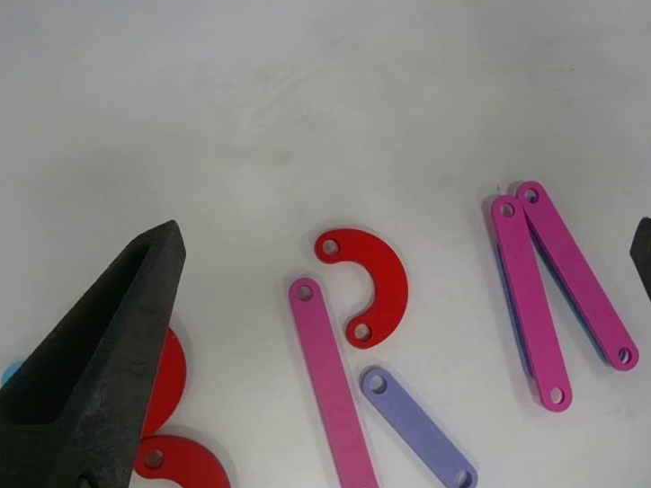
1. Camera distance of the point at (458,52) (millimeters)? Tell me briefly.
Depth: 371 millimeters.
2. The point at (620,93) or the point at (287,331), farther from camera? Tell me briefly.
My answer is the point at (620,93).
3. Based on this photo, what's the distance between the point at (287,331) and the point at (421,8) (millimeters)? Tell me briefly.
That's roughly 223 millimeters.
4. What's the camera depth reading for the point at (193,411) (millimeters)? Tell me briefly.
About 301 millimeters from the camera.
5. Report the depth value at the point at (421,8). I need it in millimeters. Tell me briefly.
373 millimeters, roughly.
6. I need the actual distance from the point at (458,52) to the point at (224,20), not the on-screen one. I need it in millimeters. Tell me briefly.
Somewhere around 146 millimeters.
